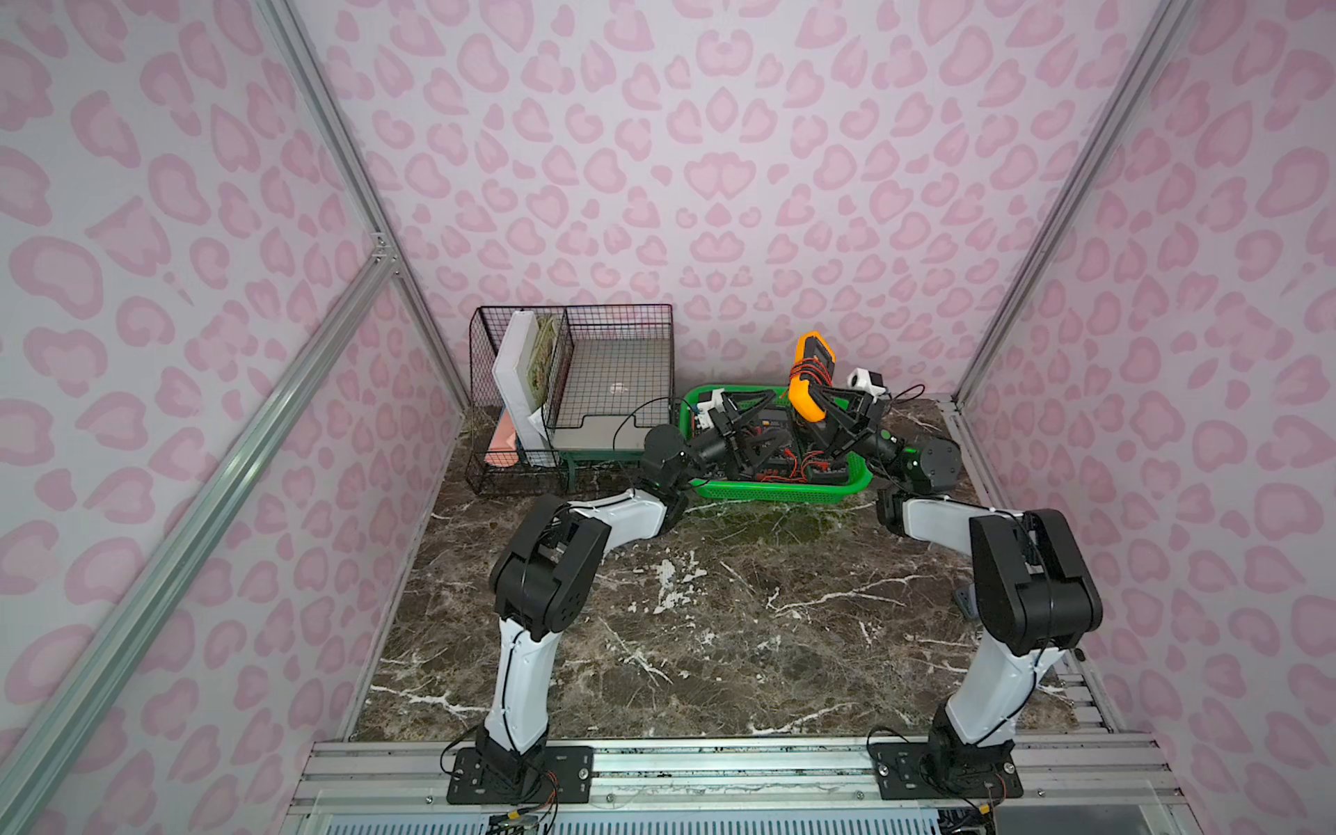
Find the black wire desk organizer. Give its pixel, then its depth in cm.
(563, 383), 105.3 cm
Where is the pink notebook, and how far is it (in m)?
(501, 453), 1.045 m
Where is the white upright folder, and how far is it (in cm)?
(523, 370), 95.7 cm
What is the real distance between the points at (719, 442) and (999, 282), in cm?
70.3
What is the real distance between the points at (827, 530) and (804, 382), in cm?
38.2
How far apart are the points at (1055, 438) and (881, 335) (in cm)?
38.6
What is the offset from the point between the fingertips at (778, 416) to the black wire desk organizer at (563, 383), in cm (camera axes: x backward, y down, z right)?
-23.2, -8.0, -39.4
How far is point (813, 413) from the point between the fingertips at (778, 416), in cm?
7.4
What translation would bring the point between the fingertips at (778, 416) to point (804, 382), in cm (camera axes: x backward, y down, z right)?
7.0, -4.5, 2.5
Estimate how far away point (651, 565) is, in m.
0.966
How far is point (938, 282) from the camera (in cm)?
103.7
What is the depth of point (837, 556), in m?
0.975
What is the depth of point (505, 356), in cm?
94.1
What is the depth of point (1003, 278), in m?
1.033
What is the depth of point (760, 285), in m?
1.044
